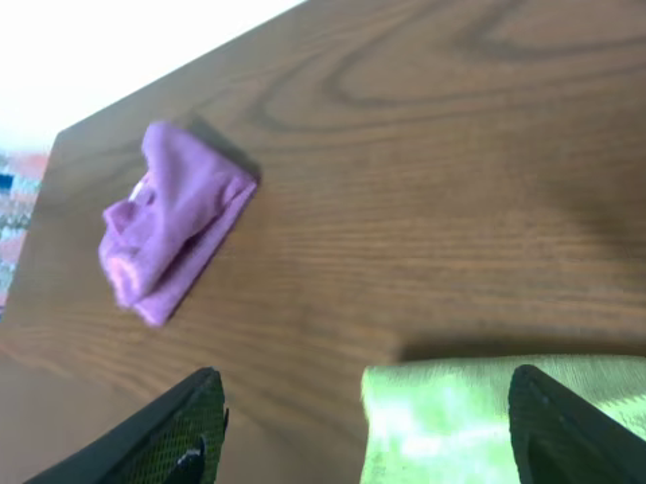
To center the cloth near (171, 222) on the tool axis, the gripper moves 0.140 m to the left and 0.049 m down.
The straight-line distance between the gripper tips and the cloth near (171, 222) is 0.267 m.
